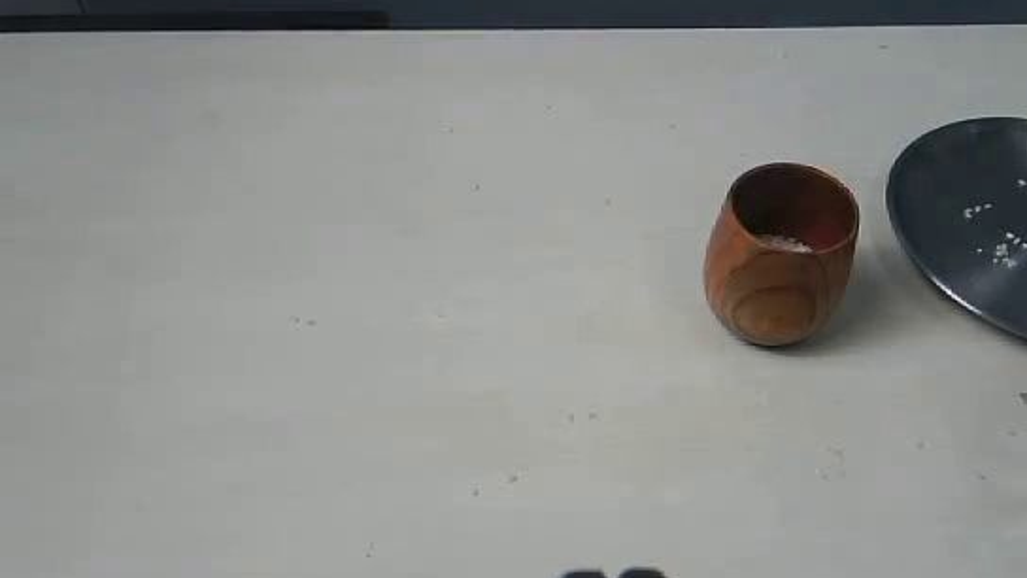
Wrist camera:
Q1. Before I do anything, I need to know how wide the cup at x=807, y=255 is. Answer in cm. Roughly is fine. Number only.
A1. 7

